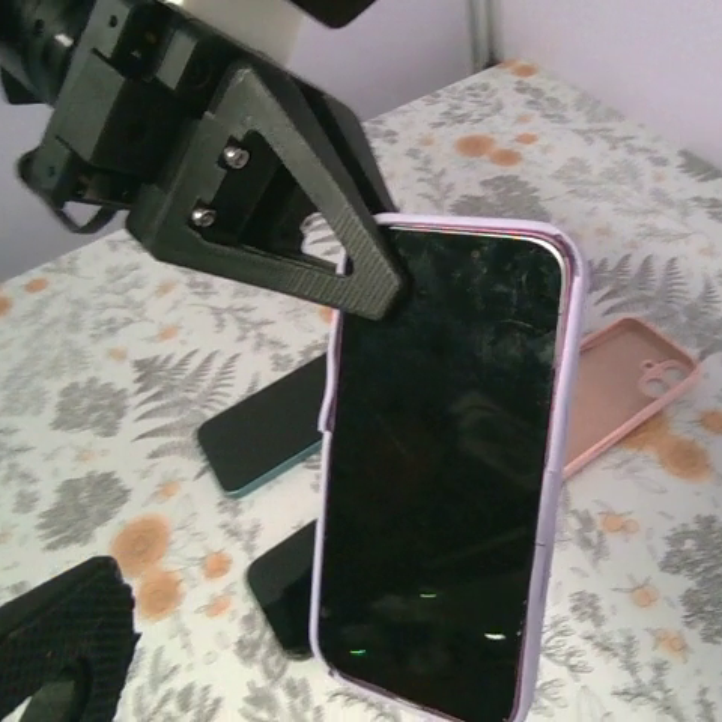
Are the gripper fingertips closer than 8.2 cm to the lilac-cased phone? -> No
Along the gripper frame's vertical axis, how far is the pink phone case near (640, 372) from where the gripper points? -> 13.2 cm down
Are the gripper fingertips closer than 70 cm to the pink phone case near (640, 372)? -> Yes
